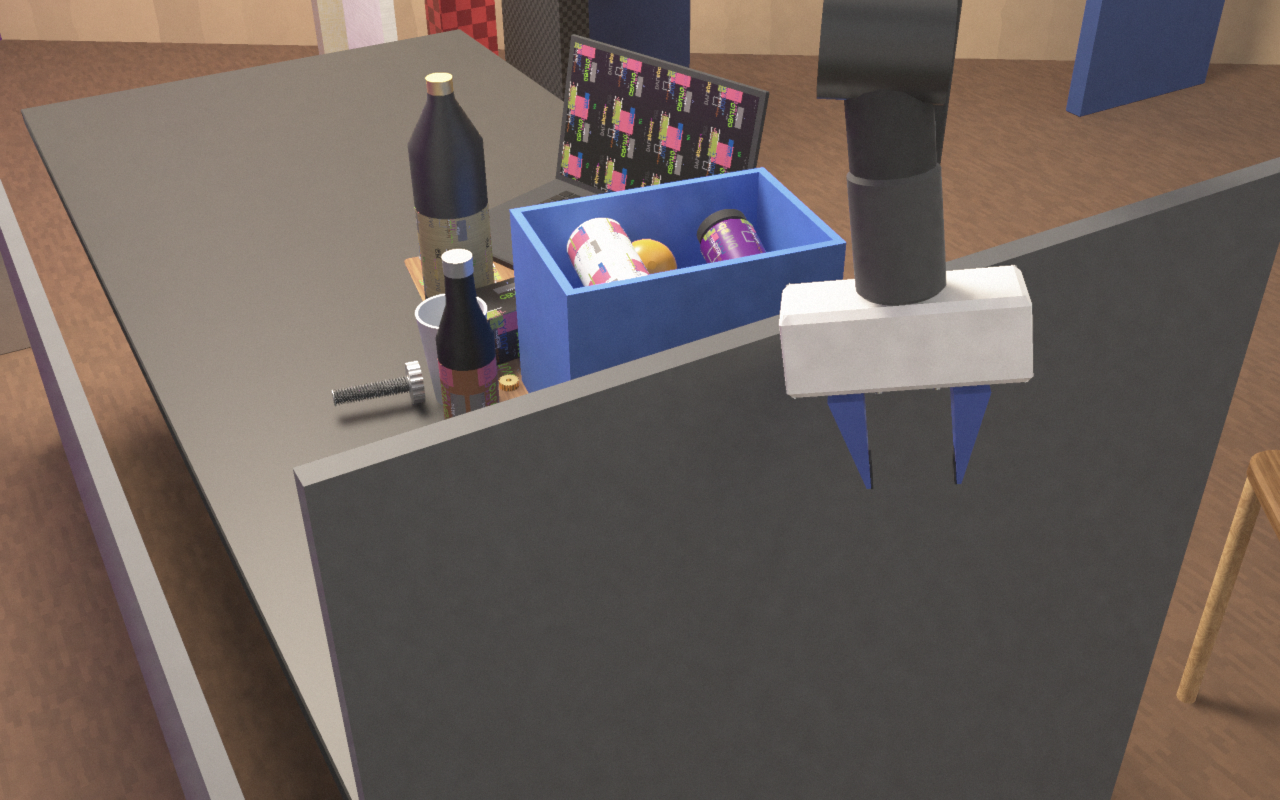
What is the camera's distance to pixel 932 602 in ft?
3.615

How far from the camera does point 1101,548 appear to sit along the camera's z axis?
1204 mm

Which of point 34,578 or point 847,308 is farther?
point 34,578

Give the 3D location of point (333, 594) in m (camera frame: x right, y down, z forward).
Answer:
(-0.181, 0.115, 0.763)

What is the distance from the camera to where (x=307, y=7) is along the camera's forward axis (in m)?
4.459

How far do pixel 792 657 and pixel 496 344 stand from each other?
0.628m

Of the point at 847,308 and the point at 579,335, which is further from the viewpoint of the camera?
the point at 579,335

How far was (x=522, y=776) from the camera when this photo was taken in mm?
937

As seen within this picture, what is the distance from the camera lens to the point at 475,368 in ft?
4.324

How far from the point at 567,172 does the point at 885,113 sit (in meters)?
1.269

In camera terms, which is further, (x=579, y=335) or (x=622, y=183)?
(x=622, y=183)

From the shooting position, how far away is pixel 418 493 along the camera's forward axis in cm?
75.8

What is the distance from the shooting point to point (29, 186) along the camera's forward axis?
358.3 centimetres

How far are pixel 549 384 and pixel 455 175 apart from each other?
0.948 feet

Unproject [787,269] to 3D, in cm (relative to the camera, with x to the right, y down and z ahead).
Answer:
(15.0, -13.2, 130.9)

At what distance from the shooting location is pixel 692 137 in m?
1.762

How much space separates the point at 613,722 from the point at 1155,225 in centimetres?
56.3

